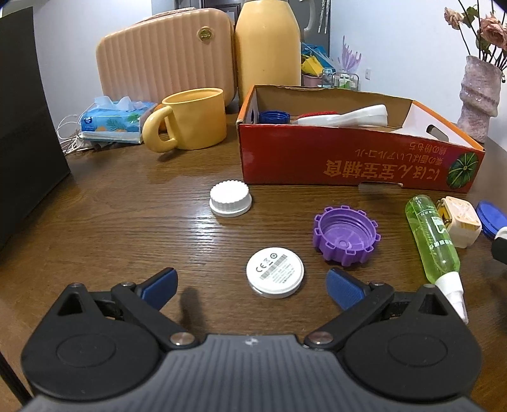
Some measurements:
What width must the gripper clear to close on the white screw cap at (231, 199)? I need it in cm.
3.9 centimetres
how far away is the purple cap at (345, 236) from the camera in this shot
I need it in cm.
18.1 centimetres
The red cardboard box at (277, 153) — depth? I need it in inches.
9.0 inches
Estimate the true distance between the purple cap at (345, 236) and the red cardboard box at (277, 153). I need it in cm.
10.5 centimetres
